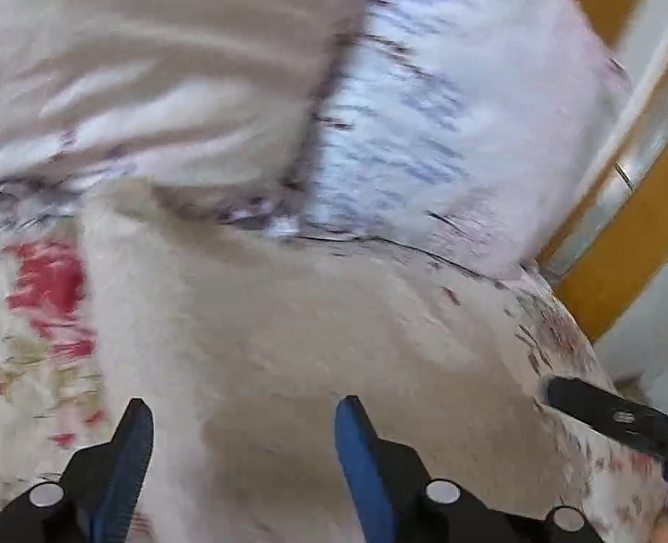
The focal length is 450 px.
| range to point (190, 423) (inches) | 5.6 |
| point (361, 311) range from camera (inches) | 10.2 |
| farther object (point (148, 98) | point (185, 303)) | point (148, 98) |
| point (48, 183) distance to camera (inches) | 9.5 |
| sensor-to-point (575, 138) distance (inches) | 19.1 |
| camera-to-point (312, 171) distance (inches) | 15.0 |
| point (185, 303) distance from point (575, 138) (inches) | 20.3 |
